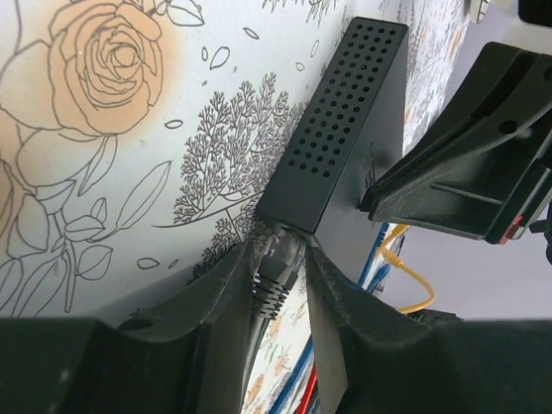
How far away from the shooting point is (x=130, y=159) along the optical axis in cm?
8.5

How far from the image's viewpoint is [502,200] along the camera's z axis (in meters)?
0.21

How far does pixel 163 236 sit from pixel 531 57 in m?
0.21

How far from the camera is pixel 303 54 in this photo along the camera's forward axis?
141mm

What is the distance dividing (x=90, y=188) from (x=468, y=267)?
84.6 cm

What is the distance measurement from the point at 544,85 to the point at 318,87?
11.7 centimetres

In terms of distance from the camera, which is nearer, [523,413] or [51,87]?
[523,413]

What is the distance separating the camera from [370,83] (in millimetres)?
159

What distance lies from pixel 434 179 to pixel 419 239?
0.68 metres

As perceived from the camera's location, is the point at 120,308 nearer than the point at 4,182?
No

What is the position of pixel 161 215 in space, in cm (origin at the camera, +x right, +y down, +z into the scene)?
(-3.0, 0.2, 10.1)

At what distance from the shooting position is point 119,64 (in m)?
0.07

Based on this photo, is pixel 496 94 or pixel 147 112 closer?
pixel 147 112

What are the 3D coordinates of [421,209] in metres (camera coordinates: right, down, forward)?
(0.076, 0.001, 0.202)

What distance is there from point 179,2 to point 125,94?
0.077ft

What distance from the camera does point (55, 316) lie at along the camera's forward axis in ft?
0.27

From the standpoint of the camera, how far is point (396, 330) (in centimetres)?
7.1

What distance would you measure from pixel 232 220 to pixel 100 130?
66mm

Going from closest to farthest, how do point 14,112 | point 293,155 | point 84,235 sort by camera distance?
point 14,112
point 84,235
point 293,155

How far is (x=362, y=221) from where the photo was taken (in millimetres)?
211

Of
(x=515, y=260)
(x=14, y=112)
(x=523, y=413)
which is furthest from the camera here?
(x=515, y=260)

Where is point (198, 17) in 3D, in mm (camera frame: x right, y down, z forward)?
(-18, -43, 88)

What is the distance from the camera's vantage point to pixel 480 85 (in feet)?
0.69
